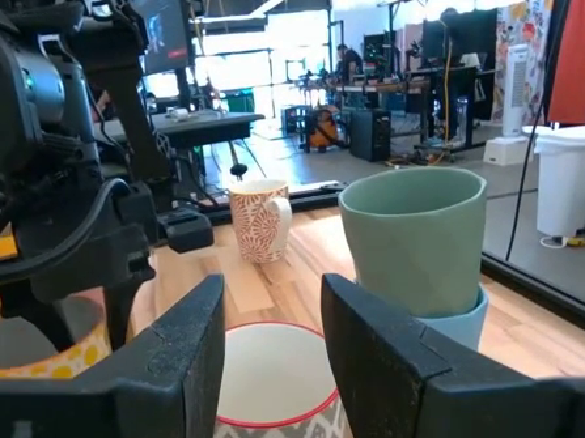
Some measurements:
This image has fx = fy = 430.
Q1. how far left or right do the fingers have to go to be in line with the blue mug seen at column 448, row 322
Use centimetres.
A1. right 12.4

Q2. Would the gripper still be short of the blue mug seen at column 448, row 322 after advancing 20 centimeters in the direction it points? Yes or no?
A2. no

